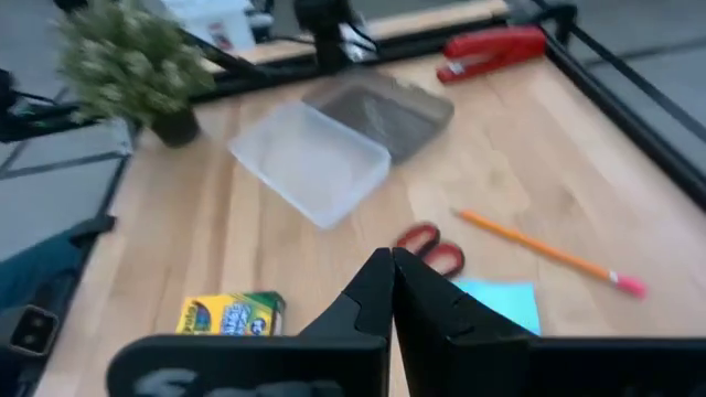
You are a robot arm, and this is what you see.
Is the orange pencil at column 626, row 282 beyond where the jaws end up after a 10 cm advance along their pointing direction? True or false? true
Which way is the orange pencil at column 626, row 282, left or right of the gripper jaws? Right, as far as I can tell.
